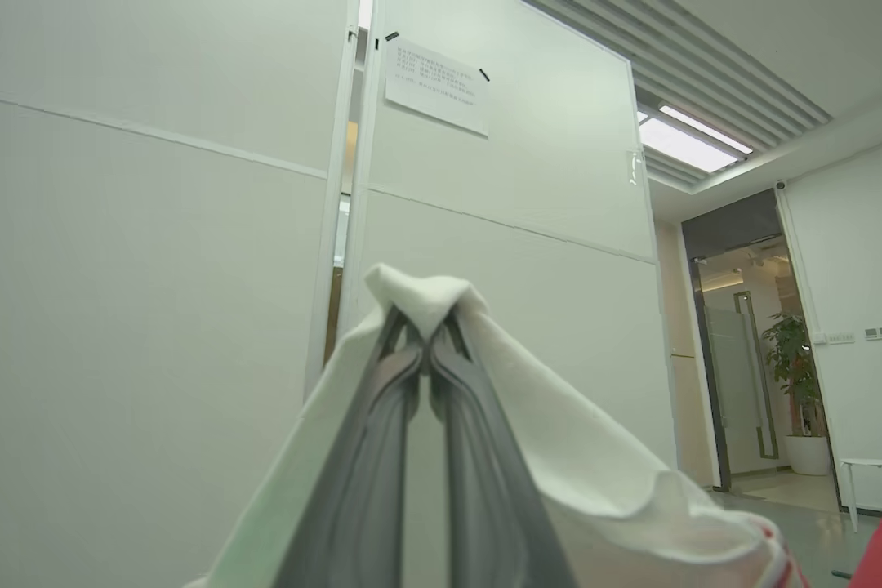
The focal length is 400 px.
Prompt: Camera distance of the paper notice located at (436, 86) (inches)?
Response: 40.3 inches

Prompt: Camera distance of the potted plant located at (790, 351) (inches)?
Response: 136.4 inches

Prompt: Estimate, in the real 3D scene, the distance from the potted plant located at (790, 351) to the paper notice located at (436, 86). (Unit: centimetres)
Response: 431.7 centimetres

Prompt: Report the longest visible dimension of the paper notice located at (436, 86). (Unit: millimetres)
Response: 296 millimetres

